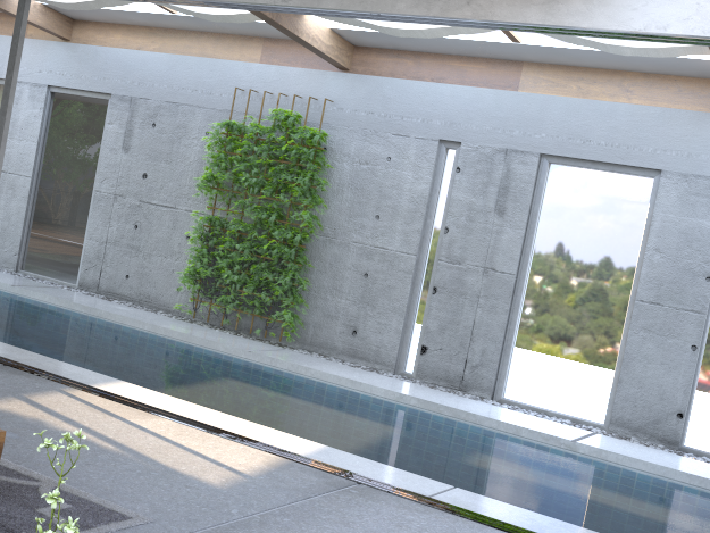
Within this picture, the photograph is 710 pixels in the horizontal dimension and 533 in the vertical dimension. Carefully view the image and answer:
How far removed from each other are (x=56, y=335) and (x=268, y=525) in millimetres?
5165

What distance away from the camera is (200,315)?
11.7 metres

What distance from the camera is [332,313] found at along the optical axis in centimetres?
1088

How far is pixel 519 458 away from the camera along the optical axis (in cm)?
781

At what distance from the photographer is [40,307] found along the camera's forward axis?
11.0 meters

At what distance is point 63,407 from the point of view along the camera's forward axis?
6.35 m

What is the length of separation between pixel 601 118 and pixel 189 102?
194 inches

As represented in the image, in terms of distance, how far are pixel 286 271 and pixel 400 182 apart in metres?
1.56

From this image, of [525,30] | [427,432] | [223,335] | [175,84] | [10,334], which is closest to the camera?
[525,30]

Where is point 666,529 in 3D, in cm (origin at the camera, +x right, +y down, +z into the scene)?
(200, 168, 647)

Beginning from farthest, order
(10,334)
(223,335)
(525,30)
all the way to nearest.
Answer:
(223,335)
(10,334)
(525,30)

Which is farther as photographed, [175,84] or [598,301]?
[175,84]

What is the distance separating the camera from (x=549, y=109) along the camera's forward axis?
9860 mm

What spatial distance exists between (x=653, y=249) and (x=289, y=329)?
3.93 meters

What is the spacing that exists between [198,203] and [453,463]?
5688 millimetres

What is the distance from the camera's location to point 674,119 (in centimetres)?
930

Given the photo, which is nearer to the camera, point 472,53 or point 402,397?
point 402,397

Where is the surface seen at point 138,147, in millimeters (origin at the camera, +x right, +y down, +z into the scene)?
(-2649, -1456, 12281)

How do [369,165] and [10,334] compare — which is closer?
[10,334]

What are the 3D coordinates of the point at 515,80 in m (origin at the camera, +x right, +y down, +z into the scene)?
(1.61, -1.87, 10.15)

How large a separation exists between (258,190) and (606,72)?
12.8ft

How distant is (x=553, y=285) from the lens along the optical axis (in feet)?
32.2

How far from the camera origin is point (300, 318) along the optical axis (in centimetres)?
1091
